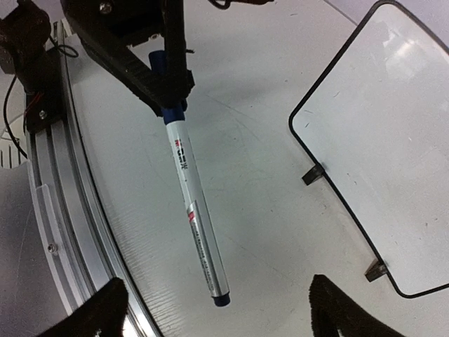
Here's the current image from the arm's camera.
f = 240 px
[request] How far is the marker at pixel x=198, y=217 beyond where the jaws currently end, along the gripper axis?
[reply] Looks like 0.033 m.
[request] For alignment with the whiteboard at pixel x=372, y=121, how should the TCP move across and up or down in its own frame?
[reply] Go 0.160 m right and 0.036 m up.
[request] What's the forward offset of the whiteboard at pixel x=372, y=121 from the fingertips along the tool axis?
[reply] Close to 0.156 m.
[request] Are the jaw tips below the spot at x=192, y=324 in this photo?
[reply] No.
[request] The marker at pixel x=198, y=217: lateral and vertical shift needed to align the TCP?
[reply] Translate 0.012 m left and 0.014 m up.
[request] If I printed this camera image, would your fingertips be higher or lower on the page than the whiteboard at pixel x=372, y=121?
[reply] The fingertips are lower in the camera image.
